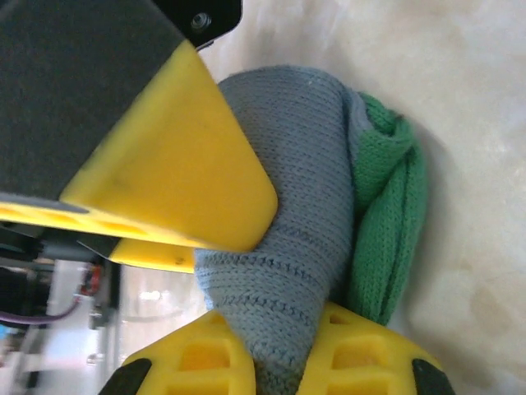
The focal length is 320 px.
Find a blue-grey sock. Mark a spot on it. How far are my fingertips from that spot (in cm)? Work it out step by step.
Where the fingertips would meet: pixel (265, 323), depth ~ 9.3 cm
Blue-grey sock: pixel (302, 121), depth ~ 7.7 cm
Ahead = object depth - fingertip depth = 7.7 - 9.3 = -1.6 cm
Right of the fingertips ~ 0.9 cm
Down from the fingertips ~ -5.4 cm
Distance = sqrt(ahead**2 + right**2 + down**2) = sqrt((-1.6)**2 + 0.9**2 + (-5.4)**2) = 5.7 cm
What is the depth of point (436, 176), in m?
0.088
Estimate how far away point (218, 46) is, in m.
0.240
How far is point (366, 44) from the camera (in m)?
0.119
